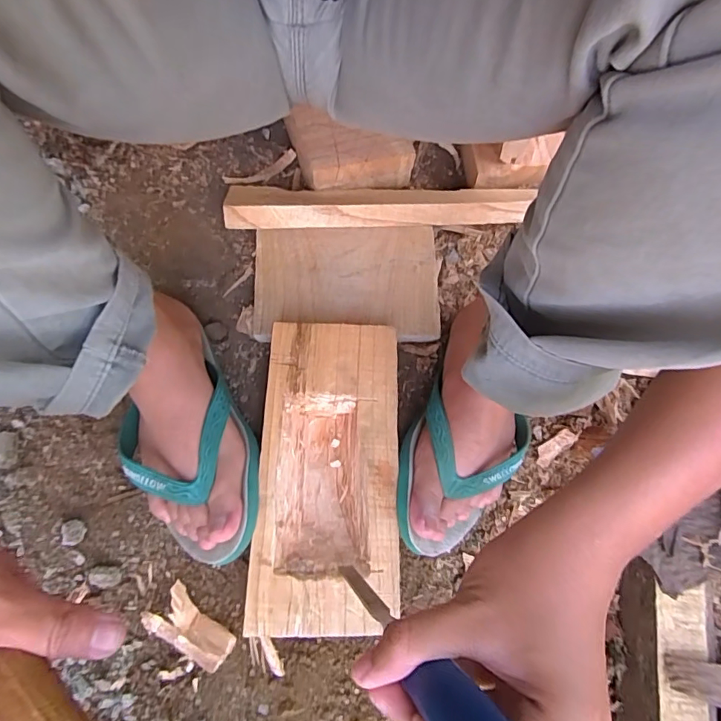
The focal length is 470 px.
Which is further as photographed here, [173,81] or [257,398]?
[257,398]

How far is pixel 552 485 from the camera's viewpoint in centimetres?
45.7

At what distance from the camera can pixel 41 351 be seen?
289 mm

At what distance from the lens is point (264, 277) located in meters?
0.496

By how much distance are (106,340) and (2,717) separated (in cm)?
19.2

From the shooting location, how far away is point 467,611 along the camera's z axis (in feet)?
0.703

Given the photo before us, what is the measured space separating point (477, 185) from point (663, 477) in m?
0.432

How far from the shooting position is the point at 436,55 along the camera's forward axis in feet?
0.760

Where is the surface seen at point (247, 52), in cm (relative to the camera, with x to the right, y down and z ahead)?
(-7.0, -19.3, 29.6)

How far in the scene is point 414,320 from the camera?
19.40 inches

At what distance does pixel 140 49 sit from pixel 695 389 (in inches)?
12.38

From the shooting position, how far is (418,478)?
1.316 ft

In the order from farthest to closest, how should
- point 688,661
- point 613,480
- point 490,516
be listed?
point 490,516, point 688,661, point 613,480

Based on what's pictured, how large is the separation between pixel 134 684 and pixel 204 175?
50.3 centimetres

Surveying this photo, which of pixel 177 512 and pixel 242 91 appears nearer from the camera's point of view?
pixel 242 91

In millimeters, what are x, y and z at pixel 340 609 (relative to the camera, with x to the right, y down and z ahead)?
(-16, 191, 364)

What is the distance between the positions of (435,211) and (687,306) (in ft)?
1.131

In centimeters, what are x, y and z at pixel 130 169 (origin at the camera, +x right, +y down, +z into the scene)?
(-26.2, -21.8, 53.9)

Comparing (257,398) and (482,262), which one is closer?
(257,398)

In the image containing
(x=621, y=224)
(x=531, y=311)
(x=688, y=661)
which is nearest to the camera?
(x=621, y=224)

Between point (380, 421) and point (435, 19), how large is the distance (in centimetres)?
29.7

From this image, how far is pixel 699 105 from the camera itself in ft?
0.414

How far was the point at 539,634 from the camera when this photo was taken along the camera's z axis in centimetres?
20.0
